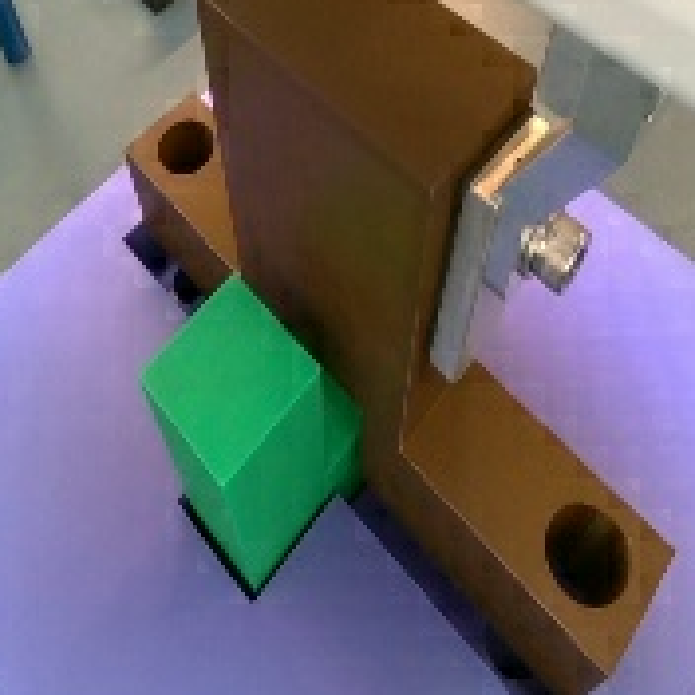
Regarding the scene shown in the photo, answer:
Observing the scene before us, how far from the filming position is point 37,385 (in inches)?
7.78

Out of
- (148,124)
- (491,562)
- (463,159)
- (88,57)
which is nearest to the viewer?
(463,159)

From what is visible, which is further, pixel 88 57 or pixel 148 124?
pixel 88 57

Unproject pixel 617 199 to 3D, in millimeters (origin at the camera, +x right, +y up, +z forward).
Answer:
(130, 53, 304)

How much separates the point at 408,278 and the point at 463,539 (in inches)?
2.66

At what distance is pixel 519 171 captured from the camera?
0.111 meters

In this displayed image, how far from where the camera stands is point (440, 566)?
0.184 m

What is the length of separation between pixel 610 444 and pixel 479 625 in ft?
0.189

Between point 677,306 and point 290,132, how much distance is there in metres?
0.150

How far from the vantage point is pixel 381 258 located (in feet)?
0.420

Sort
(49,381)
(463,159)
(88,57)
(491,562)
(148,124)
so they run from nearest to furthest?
(463,159) < (491,562) < (49,381) < (148,124) < (88,57)

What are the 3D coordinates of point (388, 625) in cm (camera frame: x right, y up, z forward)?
(1.1, -5.7, 16.9)

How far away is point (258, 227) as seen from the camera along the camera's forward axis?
6.45 inches

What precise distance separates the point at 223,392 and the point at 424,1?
0.076m

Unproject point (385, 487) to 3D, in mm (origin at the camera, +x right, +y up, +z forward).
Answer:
(11, -32, 187)

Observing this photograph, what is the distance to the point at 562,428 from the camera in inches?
7.69

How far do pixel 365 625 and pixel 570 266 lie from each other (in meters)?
0.096

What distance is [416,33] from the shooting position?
0.124 m

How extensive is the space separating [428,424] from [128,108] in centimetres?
24.0

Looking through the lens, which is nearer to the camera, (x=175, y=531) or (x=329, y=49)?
(x=329, y=49)

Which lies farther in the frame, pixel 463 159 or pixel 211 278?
pixel 211 278

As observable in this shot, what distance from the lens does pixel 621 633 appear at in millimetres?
150

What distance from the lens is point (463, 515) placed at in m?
0.163
